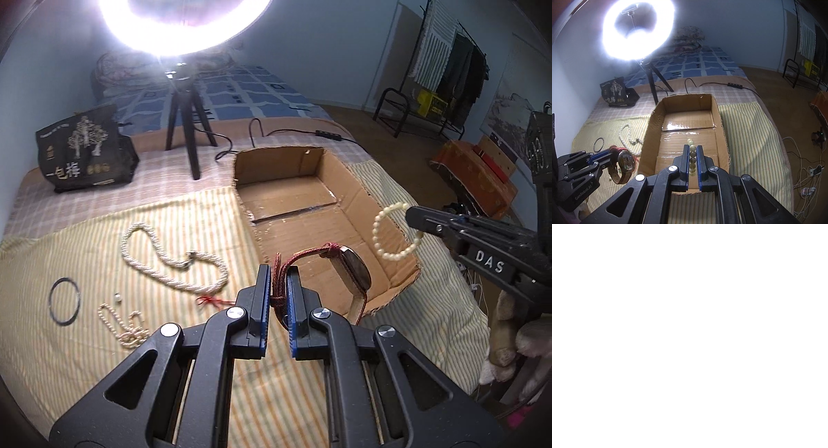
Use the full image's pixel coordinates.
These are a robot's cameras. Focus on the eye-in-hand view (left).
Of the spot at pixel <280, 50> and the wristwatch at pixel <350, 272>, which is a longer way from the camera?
spot at pixel <280, 50>
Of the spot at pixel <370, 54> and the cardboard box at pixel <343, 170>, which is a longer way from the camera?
spot at pixel <370, 54>
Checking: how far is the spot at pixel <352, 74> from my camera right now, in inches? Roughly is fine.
61
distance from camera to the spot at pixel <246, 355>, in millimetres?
67
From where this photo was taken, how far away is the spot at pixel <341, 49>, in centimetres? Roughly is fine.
134
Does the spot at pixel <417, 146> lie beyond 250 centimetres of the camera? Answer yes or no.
No
